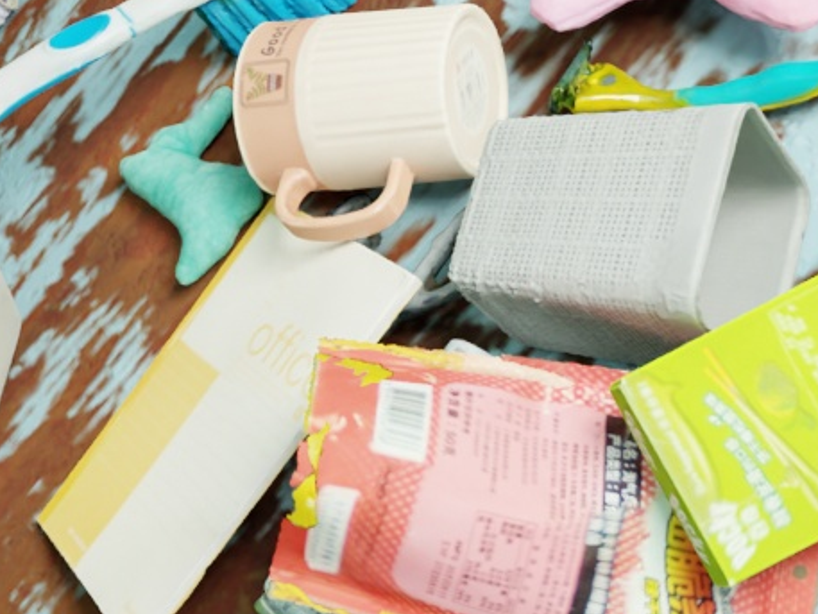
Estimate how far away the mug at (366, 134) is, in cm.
76.4
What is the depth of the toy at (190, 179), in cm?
84.8
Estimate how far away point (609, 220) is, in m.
0.629
